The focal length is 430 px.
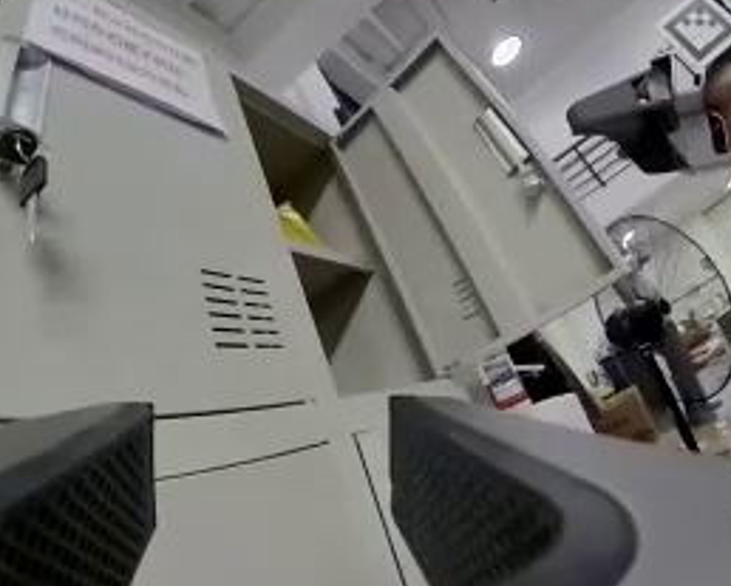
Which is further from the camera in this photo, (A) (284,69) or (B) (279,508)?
(A) (284,69)

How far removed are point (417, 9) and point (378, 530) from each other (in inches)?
196.65

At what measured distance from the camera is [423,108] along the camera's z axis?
1.935ft

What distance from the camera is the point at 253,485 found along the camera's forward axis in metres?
0.242

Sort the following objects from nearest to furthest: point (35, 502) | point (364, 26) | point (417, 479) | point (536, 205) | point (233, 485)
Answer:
point (35, 502) → point (417, 479) → point (233, 485) → point (536, 205) → point (364, 26)

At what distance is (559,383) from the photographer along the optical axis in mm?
2057

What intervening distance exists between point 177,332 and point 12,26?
0.266 metres

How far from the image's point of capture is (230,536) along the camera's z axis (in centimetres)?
21.4

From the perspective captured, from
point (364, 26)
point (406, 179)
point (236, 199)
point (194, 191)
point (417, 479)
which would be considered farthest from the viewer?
point (364, 26)

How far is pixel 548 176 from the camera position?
48.8 centimetres

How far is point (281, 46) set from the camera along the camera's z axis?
4.399 feet

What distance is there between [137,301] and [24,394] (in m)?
0.087

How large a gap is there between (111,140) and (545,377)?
7.015ft

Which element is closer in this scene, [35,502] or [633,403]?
[35,502]

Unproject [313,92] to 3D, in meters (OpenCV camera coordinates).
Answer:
(-0.289, -1.212, 2.381)

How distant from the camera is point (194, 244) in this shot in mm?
291

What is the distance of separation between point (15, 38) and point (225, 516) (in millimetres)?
352

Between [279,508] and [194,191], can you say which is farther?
[194,191]

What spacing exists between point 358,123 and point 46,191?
54.3cm

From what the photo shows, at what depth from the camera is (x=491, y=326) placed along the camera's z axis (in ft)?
1.738

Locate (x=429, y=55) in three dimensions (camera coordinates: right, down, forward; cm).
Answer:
(10.8, -34.8, 58.0)

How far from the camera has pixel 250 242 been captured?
1.157 feet

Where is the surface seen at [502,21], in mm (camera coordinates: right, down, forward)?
(1890, -3289, 4695)
